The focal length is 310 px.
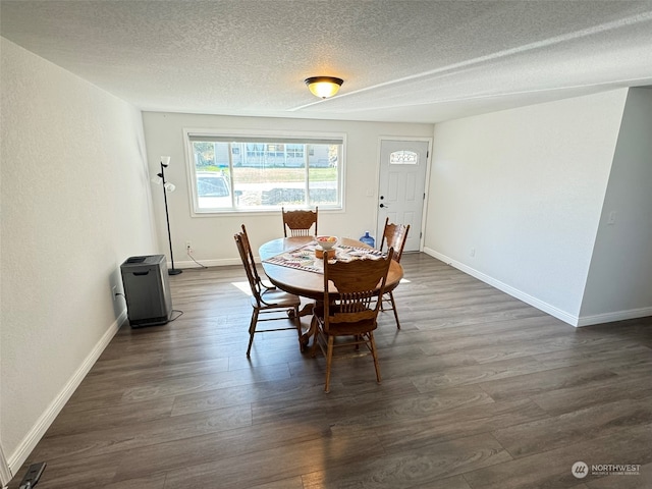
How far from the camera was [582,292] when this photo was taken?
3.00 meters

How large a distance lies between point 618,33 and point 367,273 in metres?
1.70

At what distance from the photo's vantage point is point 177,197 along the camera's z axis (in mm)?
4520

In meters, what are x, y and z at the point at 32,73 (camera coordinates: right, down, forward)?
(-1.79, -1.04, 1.87)

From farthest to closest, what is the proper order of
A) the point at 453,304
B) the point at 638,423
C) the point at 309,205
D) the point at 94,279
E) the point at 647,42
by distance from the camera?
the point at 309,205 → the point at 453,304 → the point at 94,279 → the point at 638,423 → the point at 647,42

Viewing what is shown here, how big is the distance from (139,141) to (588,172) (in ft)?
16.5

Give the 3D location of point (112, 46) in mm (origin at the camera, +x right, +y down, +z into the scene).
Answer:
(-1210, -1124, 1746)

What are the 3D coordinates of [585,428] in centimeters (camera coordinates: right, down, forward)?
(158, 112, 188)

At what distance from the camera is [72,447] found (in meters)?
1.72

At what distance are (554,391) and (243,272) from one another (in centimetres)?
374

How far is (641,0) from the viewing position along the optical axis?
3.78 ft

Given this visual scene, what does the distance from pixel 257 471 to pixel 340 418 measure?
22.5 inches

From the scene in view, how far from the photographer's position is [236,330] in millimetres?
2963

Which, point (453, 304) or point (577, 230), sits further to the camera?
point (453, 304)

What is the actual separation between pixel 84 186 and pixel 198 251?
2.36 m

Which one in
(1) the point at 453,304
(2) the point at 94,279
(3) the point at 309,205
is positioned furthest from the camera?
(3) the point at 309,205

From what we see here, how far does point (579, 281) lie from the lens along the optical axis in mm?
3023

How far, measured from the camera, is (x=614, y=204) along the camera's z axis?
2814 mm

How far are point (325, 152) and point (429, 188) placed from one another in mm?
1964

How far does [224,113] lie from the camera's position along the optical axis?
167 inches

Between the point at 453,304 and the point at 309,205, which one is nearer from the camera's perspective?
the point at 453,304

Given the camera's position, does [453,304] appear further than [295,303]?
Yes

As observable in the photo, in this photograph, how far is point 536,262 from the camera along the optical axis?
346 cm
